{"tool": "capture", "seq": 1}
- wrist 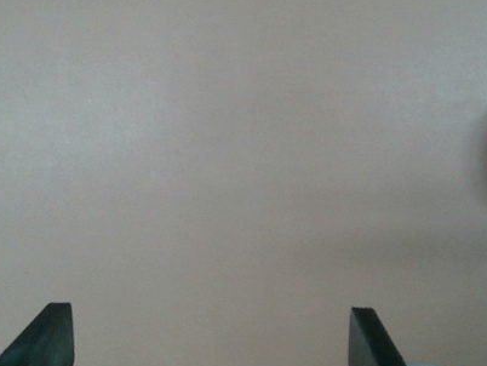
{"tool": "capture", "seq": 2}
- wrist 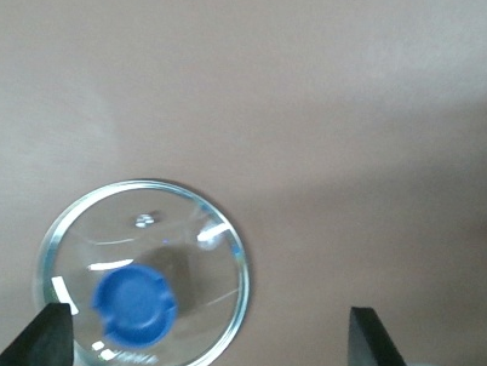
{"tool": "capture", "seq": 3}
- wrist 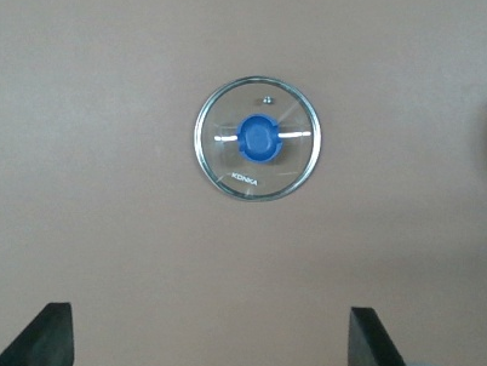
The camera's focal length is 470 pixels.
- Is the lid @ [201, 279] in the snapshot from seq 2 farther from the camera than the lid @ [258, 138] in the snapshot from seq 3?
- no
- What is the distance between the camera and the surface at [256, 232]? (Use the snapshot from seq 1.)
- 66.1 centimeters
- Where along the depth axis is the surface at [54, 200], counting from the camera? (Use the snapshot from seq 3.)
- 65.0 centimeters
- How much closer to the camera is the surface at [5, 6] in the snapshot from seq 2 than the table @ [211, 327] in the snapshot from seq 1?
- 30.5 centimeters
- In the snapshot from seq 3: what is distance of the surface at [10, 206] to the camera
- 65.0 centimeters
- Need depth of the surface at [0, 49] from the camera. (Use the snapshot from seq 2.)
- 36.7 centimeters
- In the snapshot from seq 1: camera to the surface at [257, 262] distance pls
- 66.3 centimeters
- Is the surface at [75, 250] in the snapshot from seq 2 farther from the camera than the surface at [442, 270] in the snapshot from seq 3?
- no
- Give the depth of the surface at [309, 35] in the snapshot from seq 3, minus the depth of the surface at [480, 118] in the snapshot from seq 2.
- 24.8 centimeters
